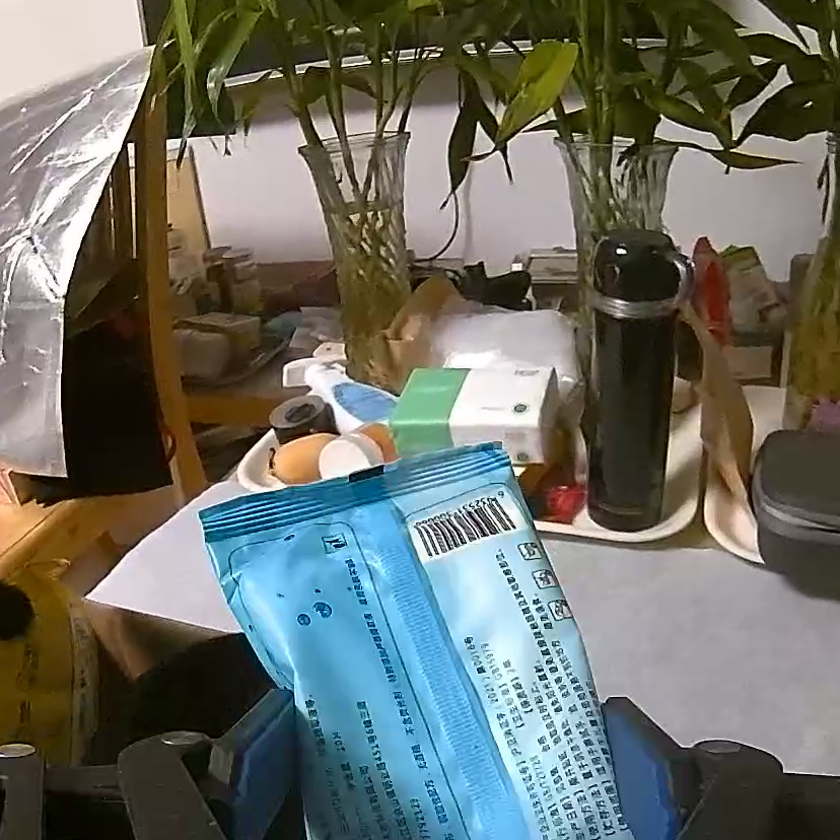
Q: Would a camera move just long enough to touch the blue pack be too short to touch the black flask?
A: yes
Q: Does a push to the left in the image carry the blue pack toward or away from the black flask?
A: away from
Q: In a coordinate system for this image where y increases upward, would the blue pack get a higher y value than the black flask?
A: no
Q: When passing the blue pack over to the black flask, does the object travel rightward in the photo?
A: yes
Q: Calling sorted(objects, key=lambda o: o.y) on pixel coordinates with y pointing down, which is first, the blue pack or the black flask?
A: the black flask
